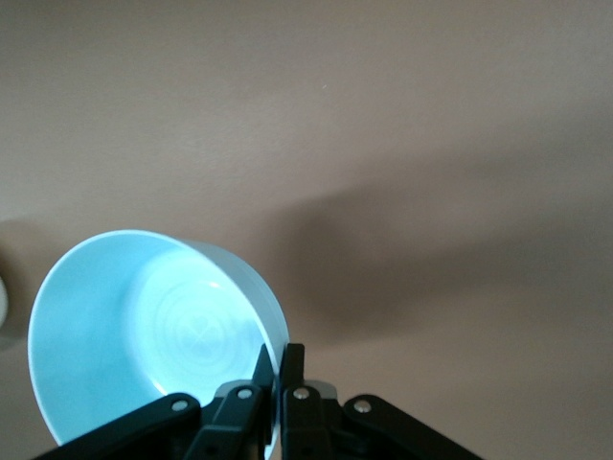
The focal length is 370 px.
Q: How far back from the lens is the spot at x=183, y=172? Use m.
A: 0.303
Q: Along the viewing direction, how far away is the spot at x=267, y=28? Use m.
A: 0.269
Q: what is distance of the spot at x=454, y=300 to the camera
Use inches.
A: 11.4
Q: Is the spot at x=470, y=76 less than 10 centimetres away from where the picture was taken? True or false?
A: False.
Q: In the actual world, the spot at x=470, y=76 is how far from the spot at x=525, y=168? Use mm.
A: 75
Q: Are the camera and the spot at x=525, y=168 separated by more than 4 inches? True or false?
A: True.
